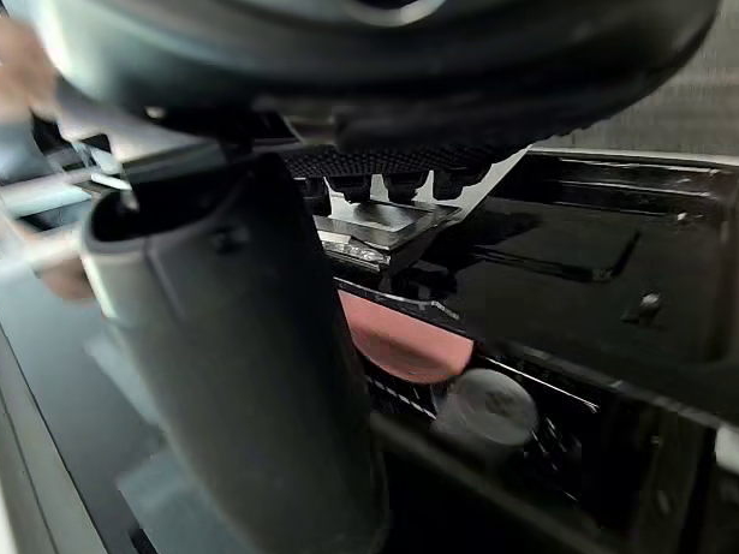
does the camera sit more than 130 millimetres from the surface at x=251, y=174

no

distance from camera to the surface at x=490, y=156? Say it as you would aloud.

seventy-two millimetres

From the camera, how far is the surface at x=486, y=67? Say it as you would aloud.

forty-two millimetres

